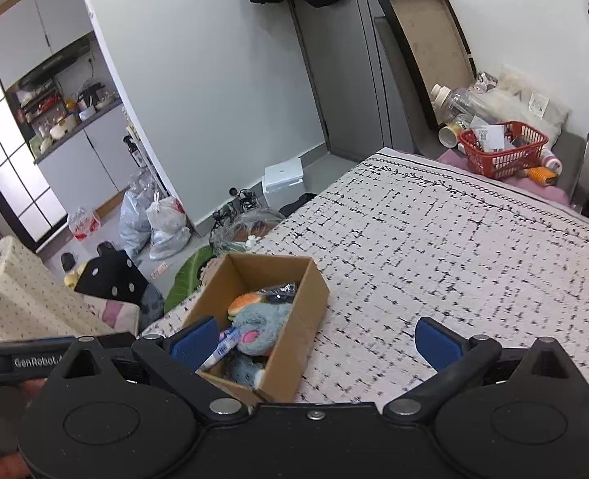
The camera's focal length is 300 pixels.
Is the camera closer to the plush @ [262, 327] than to the point at [383, 35]? (Y/N)
Answer:
Y.
What's the distance to the bed @ [451, 270] from the camera position?
Answer:
About 0.42 metres.
What's the depth to the point at [313, 241]?
Answer:
About 0.57 metres.
The point at [529, 208] is how far from the camera?
Answer:
About 0.44 metres.
Quick sanity check: the box @ [303, 323] more than 0.9 metres out from the camera? (Y/N)
Answer:
N.
what is distance of the red basket @ [504, 149] to the camera
Answer:
About 0.55 metres.
Say whether the point at [486, 211] is located less than 0.6 metres from the camera that shot this. (Y/N)
Answer:
Y.
